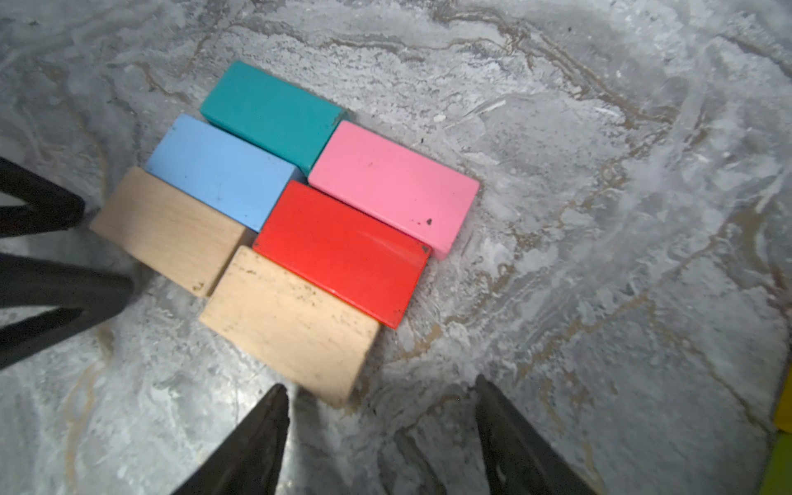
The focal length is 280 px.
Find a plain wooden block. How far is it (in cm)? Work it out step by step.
Location: (295, 327)
Edges: (217, 285), (361, 366)
Size in pixels = √((361 − 217)² + (366 − 285)²) = 165 px
Real size ≈ 5.7 cm
Depth = focal length × real size ÷ size in pixels = 280 × 5.7 ÷ 165 = 9.7 cm
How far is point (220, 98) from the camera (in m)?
0.116
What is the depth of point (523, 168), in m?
0.116
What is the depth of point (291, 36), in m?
0.139
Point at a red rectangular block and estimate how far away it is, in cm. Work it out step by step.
Location: (326, 241)
Edges: (273, 210), (413, 289)
Size in pixels = √((413 − 273)² + (289 − 210)²) = 161 px
Real size ≈ 5.8 cm
Depth = focal length × real size ÷ size in pixels = 280 × 5.8 ÷ 161 = 10.1 cm
